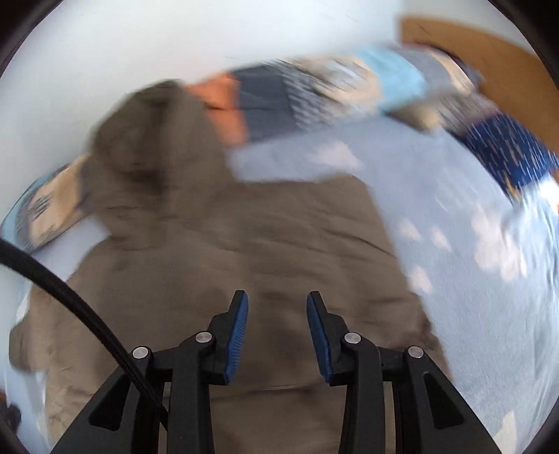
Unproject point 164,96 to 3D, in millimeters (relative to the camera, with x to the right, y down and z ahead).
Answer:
(-167, -215, 235)

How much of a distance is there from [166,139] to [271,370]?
293mm

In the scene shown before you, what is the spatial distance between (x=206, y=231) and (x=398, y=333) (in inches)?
9.55

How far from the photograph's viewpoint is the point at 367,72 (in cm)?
31.1

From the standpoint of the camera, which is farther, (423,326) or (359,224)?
(359,224)

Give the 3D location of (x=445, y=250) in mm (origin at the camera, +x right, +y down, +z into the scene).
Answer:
(246, 15, 238)

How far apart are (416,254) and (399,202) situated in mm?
100

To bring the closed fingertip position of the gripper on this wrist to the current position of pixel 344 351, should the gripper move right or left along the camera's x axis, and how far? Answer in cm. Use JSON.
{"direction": "right", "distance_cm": 2.3}

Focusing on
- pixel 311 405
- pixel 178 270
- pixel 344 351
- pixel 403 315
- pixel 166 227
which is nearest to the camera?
pixel 344 351

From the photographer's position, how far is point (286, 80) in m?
0.346

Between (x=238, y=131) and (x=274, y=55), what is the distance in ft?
1.759

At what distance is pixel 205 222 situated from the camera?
0.271 m

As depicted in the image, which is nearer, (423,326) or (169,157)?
(423,326)

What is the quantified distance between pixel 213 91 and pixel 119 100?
23.43 inches

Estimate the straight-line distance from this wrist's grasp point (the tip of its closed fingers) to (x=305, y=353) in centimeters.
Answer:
7.2

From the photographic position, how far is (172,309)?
0.204 metres

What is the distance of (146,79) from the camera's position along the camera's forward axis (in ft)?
1.714

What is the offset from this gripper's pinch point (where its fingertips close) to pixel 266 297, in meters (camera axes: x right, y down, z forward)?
(-0.010, 0.019, 0.070)

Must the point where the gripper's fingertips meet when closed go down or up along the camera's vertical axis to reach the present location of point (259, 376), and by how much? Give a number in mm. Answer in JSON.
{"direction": "down", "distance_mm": 81}

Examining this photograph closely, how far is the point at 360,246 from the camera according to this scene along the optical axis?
0.221 m

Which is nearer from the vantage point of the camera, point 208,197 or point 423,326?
point 423,326

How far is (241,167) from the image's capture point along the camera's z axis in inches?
15.45

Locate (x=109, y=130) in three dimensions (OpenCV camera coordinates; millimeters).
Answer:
(-285, -188, 246)

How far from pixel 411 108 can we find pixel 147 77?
0.863m

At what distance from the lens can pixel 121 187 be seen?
0.279 m

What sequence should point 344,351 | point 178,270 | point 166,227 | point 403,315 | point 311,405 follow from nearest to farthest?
point 344,351 < point 311,405 < point 403,315 < point 178,270 < point 166,227

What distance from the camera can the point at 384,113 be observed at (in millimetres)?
345
